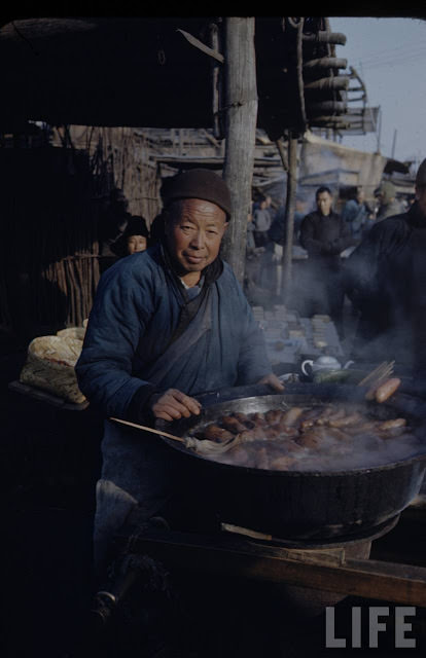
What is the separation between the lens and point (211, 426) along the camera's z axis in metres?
2.34

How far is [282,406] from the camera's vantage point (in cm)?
265

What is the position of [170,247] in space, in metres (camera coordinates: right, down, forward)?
(-0.22, -0.43, 2.61)

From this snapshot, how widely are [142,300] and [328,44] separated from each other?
16.3ft

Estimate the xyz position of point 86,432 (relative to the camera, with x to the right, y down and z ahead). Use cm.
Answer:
(-126, 103, 495)

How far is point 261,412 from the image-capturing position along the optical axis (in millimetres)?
2602

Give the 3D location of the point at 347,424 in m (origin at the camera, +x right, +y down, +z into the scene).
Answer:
(0.64, 0.46, 2.38)

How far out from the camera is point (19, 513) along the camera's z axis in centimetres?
412

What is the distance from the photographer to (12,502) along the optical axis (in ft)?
13.9

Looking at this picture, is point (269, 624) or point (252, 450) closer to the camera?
point (252, 450)

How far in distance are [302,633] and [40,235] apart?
7.77 m

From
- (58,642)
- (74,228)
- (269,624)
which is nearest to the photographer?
(269,624)

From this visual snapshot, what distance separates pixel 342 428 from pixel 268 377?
0.53 metres

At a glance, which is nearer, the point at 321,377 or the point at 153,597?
the point at 153,597

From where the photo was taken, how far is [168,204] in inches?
104

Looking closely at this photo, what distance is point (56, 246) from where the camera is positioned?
878cm

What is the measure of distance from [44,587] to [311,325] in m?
4.38

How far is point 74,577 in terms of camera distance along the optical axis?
11.4 ft

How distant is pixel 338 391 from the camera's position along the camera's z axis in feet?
8.87

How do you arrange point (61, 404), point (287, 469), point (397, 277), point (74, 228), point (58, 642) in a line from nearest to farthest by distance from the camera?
point (287, 469)
point (58, 642)
point (397, 277)
point (61, 404)
point (74, 228)

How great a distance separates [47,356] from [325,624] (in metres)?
3.72

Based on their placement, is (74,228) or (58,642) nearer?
(58,642)

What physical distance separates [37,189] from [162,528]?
25.3 ft
